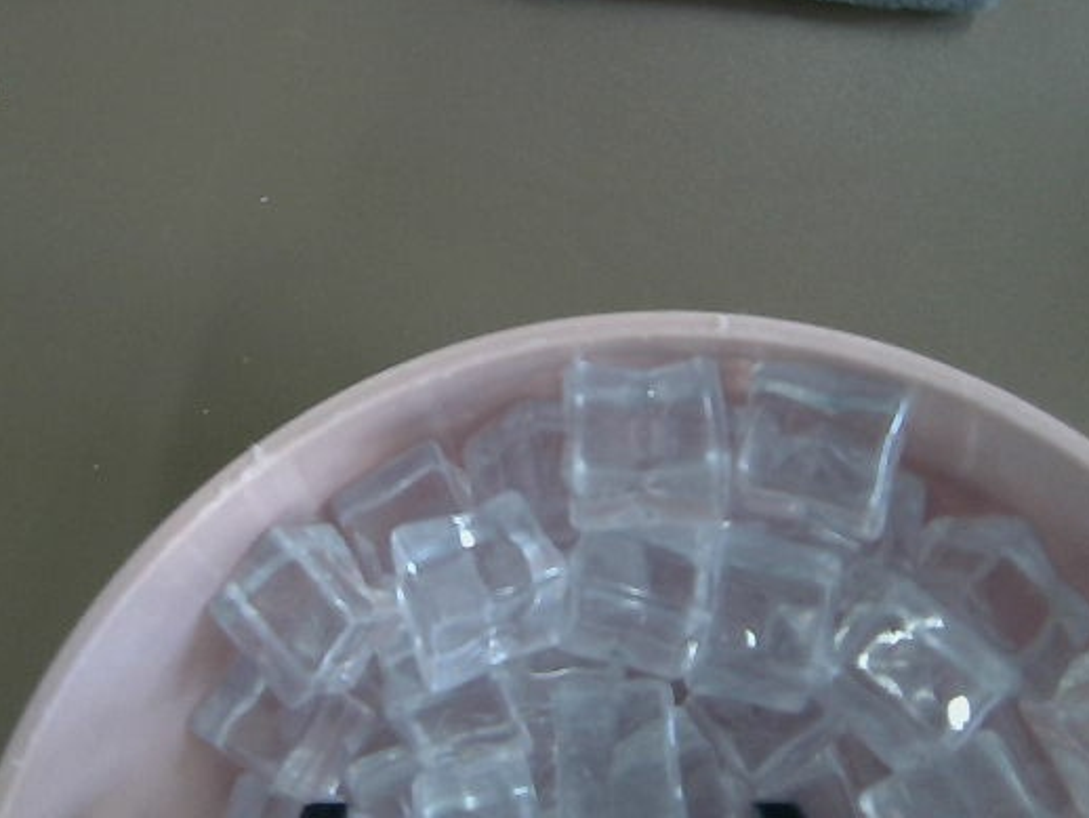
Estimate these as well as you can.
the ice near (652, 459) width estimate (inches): 1.0
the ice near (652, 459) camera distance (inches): 6.1
